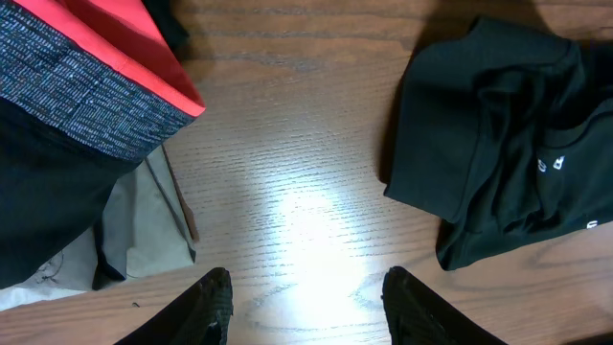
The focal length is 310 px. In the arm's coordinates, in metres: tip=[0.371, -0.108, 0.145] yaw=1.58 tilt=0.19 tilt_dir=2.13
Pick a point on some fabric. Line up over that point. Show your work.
Fabric: at (503, 167)
Where the gripper would land: (274, 146)
Error right in the picture: about 0.173 m
Error up in the picture: about -0.013 m
Picture right, in the arm's axes = (cos(yaw), sin(yaw)) = (cos(1.58), sin(1.58)) = (-0.009, 1.000)
Picture up, in the arm's axes = (-sin(yaw), cos(yaw)) = (-1.000, -0.009)
Move = error right * picture right + error up * picture up = 0.173 * (-0.009, 1.000) + (-0.013) * (-1.000, -0.009) = (0.011, 0.173) m
New position = tip + move = (0.371, -0.108) + (0.011, 0.173) = (0.382, 0.065) m
Length of the move = sqrt(0.011^2 + 0.173^2) = 0.173 m
Lined up before moving (within 0.02 m)? 0.173 >= 0.02, so no
